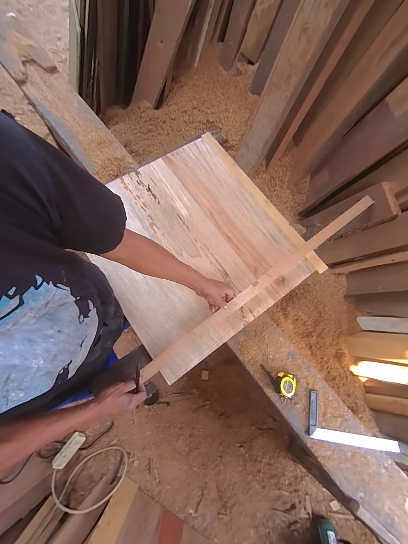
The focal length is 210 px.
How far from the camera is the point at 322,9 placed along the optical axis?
2.010 ft

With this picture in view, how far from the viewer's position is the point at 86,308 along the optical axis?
403 millimetres

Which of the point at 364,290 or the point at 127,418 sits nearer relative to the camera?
the point at 364,290

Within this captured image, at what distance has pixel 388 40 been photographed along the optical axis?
64.8 centimetres

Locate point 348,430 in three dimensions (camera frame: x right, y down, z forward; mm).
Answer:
(454, 495, 668)

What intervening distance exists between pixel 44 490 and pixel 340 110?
2.212m

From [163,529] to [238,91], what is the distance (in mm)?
2029

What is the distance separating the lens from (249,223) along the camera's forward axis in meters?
0.779

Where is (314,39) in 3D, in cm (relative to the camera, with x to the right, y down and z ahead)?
(34.0, -71.3, 65.5)

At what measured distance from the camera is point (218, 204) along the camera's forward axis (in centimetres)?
78.5

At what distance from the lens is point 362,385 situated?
1104mm

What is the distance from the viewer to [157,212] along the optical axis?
75.8cm

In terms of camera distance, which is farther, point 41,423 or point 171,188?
point 171,188

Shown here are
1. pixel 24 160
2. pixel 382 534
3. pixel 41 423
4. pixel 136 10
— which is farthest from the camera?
pixel 136 10

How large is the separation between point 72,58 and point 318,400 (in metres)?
2.132

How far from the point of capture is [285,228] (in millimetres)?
787

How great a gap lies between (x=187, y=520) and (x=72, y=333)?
1.288 meters

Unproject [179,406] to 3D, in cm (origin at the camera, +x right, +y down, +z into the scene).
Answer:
(-13.5, 74.9, 119.1)

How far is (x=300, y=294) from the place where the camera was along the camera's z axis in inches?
44.43

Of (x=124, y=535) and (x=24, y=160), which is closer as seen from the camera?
(x=24, y=160)

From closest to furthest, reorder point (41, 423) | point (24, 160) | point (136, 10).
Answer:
1. point (24, 160)
2. point (41, 423)
3. point (136, 10)

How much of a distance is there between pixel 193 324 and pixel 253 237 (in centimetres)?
37.2

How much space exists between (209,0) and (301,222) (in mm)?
1015
